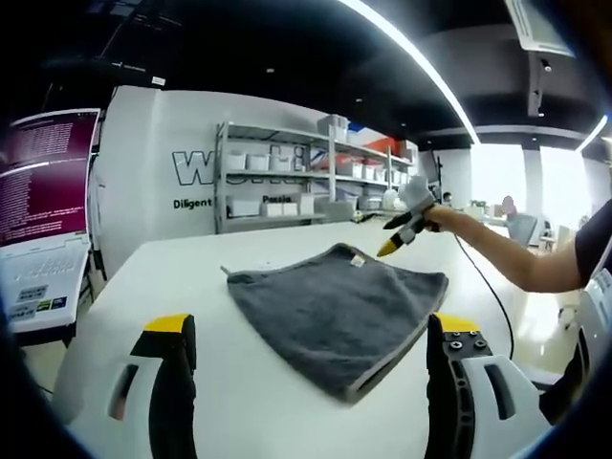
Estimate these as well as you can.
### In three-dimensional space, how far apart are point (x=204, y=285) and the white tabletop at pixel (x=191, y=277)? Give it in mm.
The distance is about 68 millimeters.

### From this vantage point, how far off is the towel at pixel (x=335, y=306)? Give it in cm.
Close to 31.7 centimeters.

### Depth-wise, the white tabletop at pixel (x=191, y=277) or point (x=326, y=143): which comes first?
the white tabletop at pixel (x=191, y=277)

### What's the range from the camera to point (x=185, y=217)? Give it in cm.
About 226.8 centimeters.

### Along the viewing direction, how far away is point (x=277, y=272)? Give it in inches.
Roughly 17.9 inches.

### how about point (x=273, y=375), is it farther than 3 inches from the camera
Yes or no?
yes

